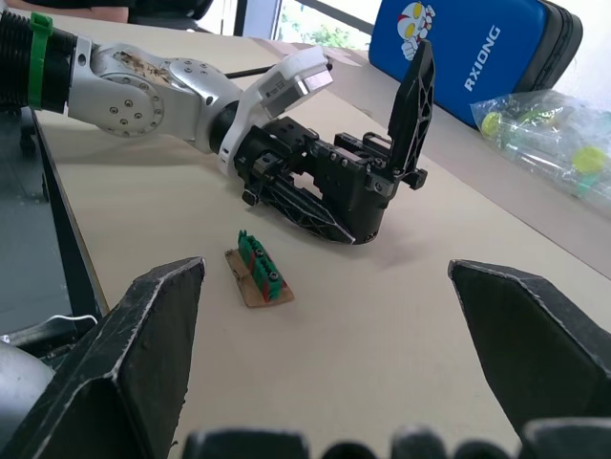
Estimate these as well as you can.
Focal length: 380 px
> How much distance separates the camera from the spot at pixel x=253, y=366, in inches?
About 7 in
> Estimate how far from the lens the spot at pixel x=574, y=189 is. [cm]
About 48 cm
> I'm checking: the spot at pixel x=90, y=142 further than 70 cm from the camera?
No
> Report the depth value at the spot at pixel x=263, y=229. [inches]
About 11 in
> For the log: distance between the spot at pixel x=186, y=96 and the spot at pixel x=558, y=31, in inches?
About 21 in
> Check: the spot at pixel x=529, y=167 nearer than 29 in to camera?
Yes
